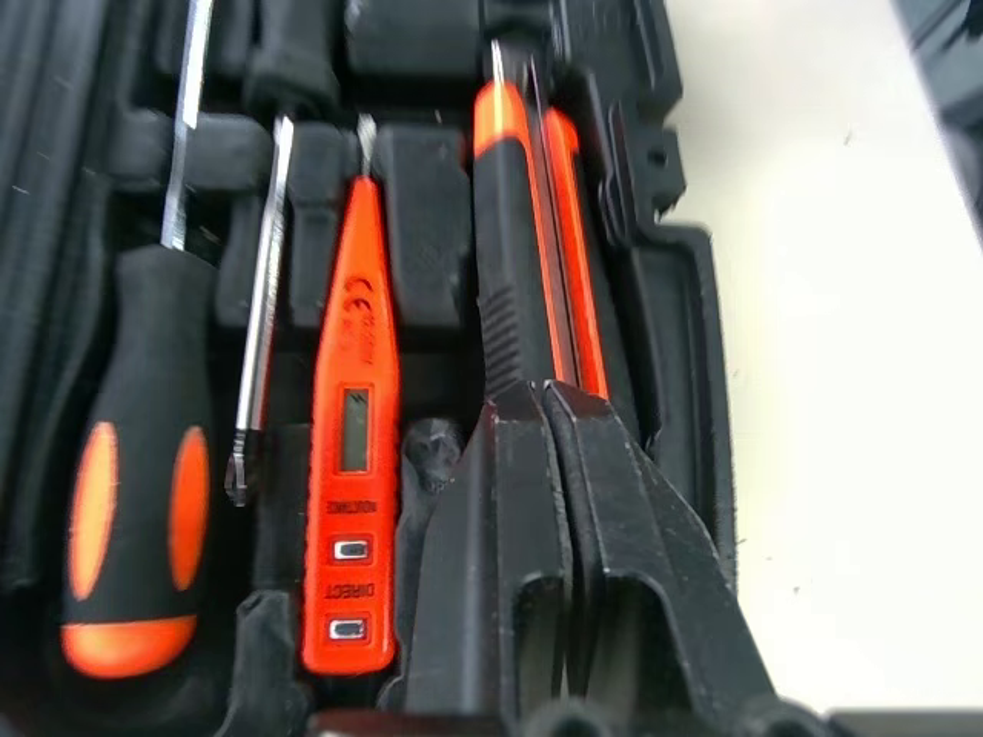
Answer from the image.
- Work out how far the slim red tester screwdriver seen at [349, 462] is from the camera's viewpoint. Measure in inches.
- The depth is 4.7in.
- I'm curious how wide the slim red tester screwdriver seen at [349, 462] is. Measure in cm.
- That'd be about 1.7cm.
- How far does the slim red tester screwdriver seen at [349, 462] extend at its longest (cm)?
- It's 12.1cm long.
